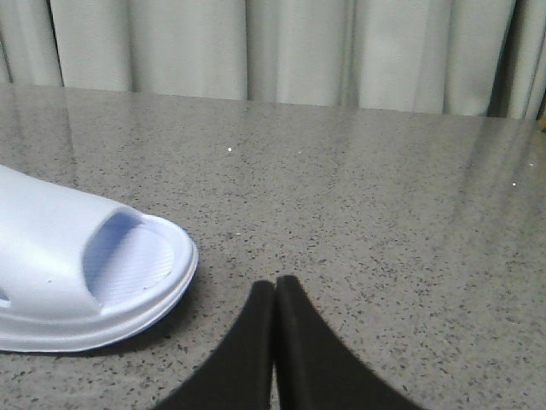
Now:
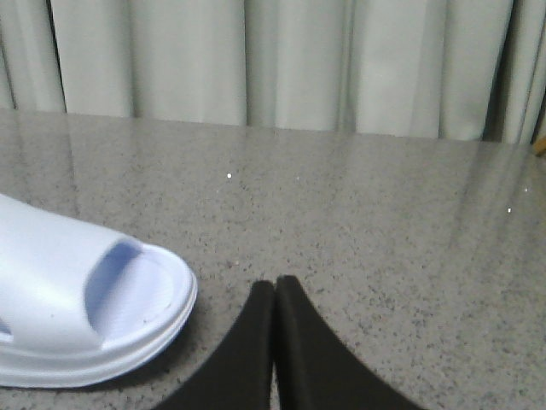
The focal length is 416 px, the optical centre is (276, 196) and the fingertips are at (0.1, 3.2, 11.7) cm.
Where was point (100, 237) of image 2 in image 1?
[98, 208]
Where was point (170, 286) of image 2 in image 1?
[170, 256]
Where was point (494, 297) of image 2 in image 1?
[498, 268]
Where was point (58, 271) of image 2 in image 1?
[55, 239]
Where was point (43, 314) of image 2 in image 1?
[40, 280]
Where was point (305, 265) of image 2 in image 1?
[307, 236]
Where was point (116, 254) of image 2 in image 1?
[115, 224]
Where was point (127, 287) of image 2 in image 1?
[126, 255]
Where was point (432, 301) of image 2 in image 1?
[435, 272]
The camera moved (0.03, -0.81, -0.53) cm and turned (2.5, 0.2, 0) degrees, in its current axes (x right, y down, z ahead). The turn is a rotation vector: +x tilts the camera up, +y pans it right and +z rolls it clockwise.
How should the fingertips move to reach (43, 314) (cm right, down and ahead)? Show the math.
In image 1: (40, 280)
Lens distortion: small
Corrected for the turn = (40, 280) rotated by (-2.5, -0.2, 0) degrees = (36, 299)
Shift in y = 299 - 314 = -15 px
Pixels from centre = 299 - 196 = 103 px
Depth = (focal length * move down - pixels from centre * move ahead) / shift = (416 * (-0.81) - 103 * (-0.53)) / (-15) = (-336.96 - (-54.59)) / (-15) = -282.37 / (-15) = 18.8 cm
Right of the camera = (x - centre x) * depth / focal length = (43 - 276) * 18.8 / 416 = -10.5 cm
Down from the camera = (y - centre y) * depth / focal length = (314 - 196) * 18.8 / 416 = 5.3 cm
Offset = (right, down, depth) - fingertips = (-10.5, 5.3, 18.8) - (0.1, 3.2, 11.7) = (-10.6, 2.1, 7.1) cm
Between the fingers? no
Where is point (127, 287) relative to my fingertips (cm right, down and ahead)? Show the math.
In image 1: (126, 255)
Lens distortion: small
Corrected for the turn = (126, 255) rotated by (-2.5, -0.2, 0) degrees = (123, 274)
Shift in y = 274 - 287 = -13 px
Pixels from centre = 274 - 196 = 78 px
Depth = (focal length * move down - pixels from centre * move ahead) / shift = (416 * (-0.81) - 78 * (-0.53)) / (-13) = (-336.96 - (-41.34)) / (-13) = -295.62 / (-13) = 22.7 cm
Right of the camera = (x - centre x) * depth / focal length = (127 - 276) * 22.7 / 416 = -8.1 cm
Down from the camera = (y - centre y) * depth / focal length = (287 - 196) * 22.7 / 416 = 5.0 cm
Offset = (right, down, depth) - fingertips = (-8.1, 5.0, 22.7) - (0.1, 3.2, 11.7) = (-8.2, 1.8, 11.0) cm
Between the fingers? no
